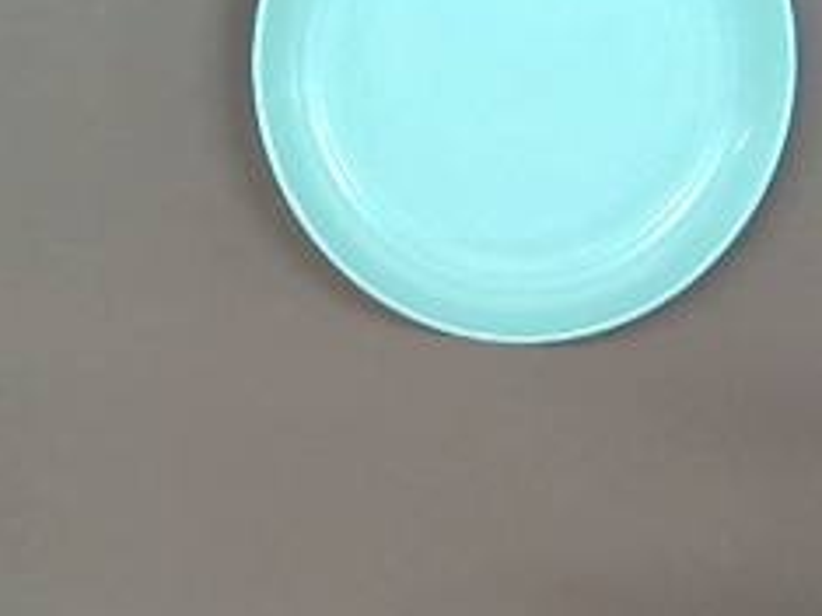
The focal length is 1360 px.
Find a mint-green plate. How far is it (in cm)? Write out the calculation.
Location: (526, 61)
Opposite edges: (253, 63), (795, 63)
Span in the image = 795 − 253 = 542 px
Actual span ≈ 19.8 cm
Depth = focal length × actual span / span in the image = 1360 × 19.8 / 542 = 49.7 cm
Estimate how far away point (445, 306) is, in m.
0.53
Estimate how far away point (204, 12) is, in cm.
50.5
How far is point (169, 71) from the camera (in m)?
0.51
